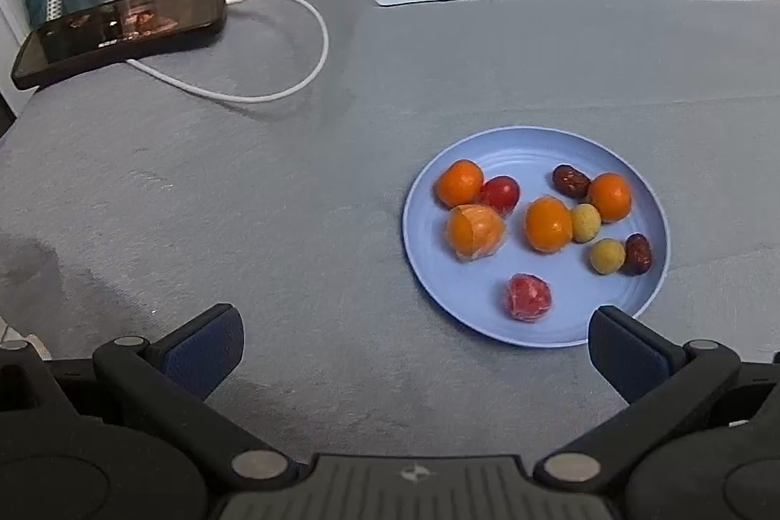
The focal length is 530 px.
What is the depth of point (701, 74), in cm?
51.4
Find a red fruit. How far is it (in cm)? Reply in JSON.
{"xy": [528, 299], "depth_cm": 33.3}
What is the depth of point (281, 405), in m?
0.24
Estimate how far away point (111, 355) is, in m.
0.08
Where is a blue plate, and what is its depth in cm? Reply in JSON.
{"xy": [469, 290], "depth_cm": 36.4}
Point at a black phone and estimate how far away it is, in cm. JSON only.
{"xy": [182, 15], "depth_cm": 31.9}
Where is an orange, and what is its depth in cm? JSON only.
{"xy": [548, 224], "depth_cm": 36.9}
